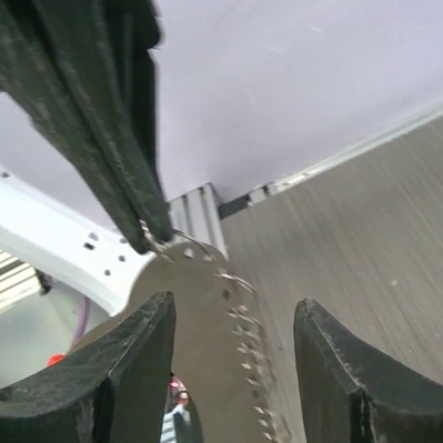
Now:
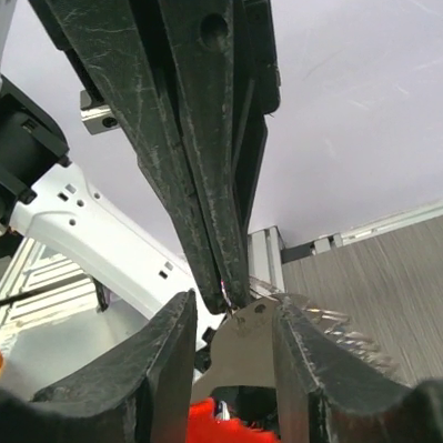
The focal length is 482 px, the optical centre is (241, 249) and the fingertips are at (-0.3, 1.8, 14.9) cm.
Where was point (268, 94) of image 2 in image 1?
[147, 27]
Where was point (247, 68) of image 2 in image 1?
[118, 2]
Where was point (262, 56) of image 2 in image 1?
out of view
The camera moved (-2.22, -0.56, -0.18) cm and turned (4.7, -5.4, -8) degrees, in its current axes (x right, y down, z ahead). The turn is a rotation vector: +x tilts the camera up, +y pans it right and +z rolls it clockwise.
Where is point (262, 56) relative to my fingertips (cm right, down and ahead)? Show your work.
In image 1: out of view, so can't triangulate
Depth by eye ≈ 16.6 cm
Right of the camera = (x − centre x) × depth / focal length = (262 − 241) × 16.6 / 482 = 0.7 cm
Down from the camera = (y − centre y) × depth / focal length = (56 − 249) × 16.6 / 482 = -6.6 cm
Offset = (right, down, depth) − fingertips = (0.7, -6.6, 16.6) − (-0.3, 1.8, 14.9) = (1.0, -8.4, 1.7) cm
Would the fingertips close on that exact spot? no
